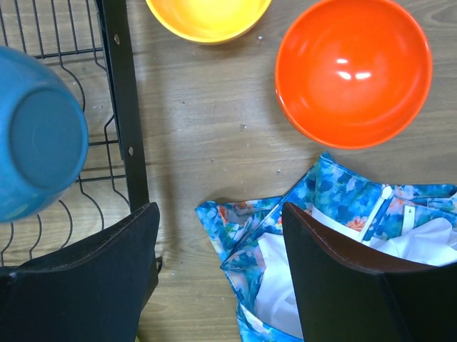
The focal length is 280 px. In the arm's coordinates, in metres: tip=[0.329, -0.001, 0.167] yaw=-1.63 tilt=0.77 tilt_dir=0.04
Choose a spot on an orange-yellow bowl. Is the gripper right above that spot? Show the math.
Orange-yellow bowl: at (203, 21)
Going straight down, the gripper lands at: (237, 175)
Offset right in the image ≈ -0.028 m
Offset up in the image ≈ 0.147 m
Image right, in the arm's axes = (cos(yaw), sin(yaw)) = (cos(-1.63), sin(-1.63)) = (-0.059, -0.998)
Image up, in the arm's axes = (-sin(yaw), cos(yaw)) = (0.998, -0.059)
Move = offset right × image right + offset up × image up = -0.028 × (-0.059, -0.998) + 0.147 × (0.998, -0.059) = (0.148, 0.019) m
Goal = tip + move = (0.329, -0.001) + (0.148, 0.019) = (0.477, 0.018) m
Distance to move = √(0.148² + 0.019²) = 0.149 m
Lined up (within 0.02 m)? 0.149 ≥ 0.02, so no
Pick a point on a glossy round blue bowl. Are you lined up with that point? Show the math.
Glossy round blue bowl: at (43, 126)
Going straight down, the gripper lands at: (237, 175)
Offset right in the image ≈ -0.115 m
Offset up in the image ≈ 0.046 m
Image right, in the arm's axes = (cos(yaw), sin(yaw)) = (cos(-1.63), sin(-1.63)) = (-0.059, -0.998)
Image up, in the arm's axes = (-sin(yaw), cos(yaw)) = (0.998, -0.059)
Move = offset right × image right + offset up × image up = -0.115 × (-0.059, -0.998) + 0.046 × (0.998, -0.059) = (0.053, 0.112) m
Goal = tip + move = (0.329, -0.001) + (0.053, 0.112) = (0.382, 0.111) m
Distance to move = √(0.053² + 0.112²) = 0.124 m
Lined up (within 0.02 m)? 0.124 ≥ 0.02, so no
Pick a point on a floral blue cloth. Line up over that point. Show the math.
Floral blue cloth: at (332, 189)
Going straight down, the gripper lands at: (237, 175)
Offset right in the image ≈ 0.090 m
Offset up in the image ≈ -0.008 m
Image right, in the arm's axes = (cos(yaw), sin(yaw)) = (cos(-1.63), sin(-1.63)) = (-0.059, -0.998)
Image up, in the arm's axes = (-sin(yaw), cos(yaw)) = (0.998, -0.059)
Move = offset right × image right + offset up × image up = 0.090 × (-0.059, -0.998) + (-0.008) × (0.998, -0.059) = (-0.013, -0.089) m
Goal = tip + move = (0.329, -0.001) + (-0.013, -0.089) = (0.316, -0.090) m
Distance to move = √((-0.013)² + (-0.089)²) = 0.090 m
Already lined up (within 0.02 m)? 0.090 ≥ 0.02, so no
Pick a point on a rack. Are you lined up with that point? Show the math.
Rack: at (80, 37)
Going straight down, the gripper lands at: (237, 175)
Offset right in the image ≈ -0.162 m
Offset up in the image ≈ 0.145 m
Image right, in the arm's axes = (cos(yaw), sin(yaw)) = (cos(-1.63), sin(-1.63)) = (-0.059, -0.998)
Image up, in the arm's axes = (-sin(yaw), cos(yaw)) = (0.998, -0.059)
Move = offset right × image right + offset up × image up = -0.162 × (-0.059, -0.998) + 0.145 × (0.998, -0.059) = (0.154, 0.153) m
Goal = tip + move = (0.329, -0.001) + (0.154, 0.153) = (0.483, 0.152) m
Distance to move = √(0.154² + 0.153²) = 0.217 m
Lined up (within 0.02 m)? 0.217 ≥ 0.02, so no
